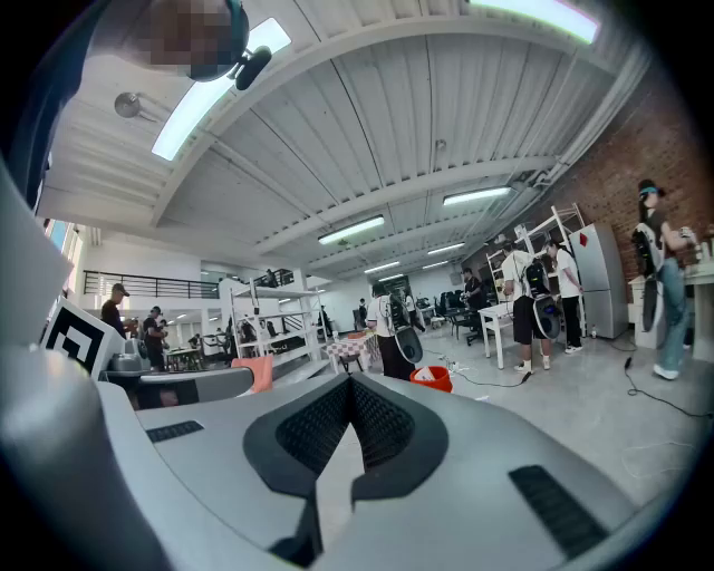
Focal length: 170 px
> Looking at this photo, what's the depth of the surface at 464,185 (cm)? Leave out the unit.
226.1
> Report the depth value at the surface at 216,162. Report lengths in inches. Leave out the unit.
44.7
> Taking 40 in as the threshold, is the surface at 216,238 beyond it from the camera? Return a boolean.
true
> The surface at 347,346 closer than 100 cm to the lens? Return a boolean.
false
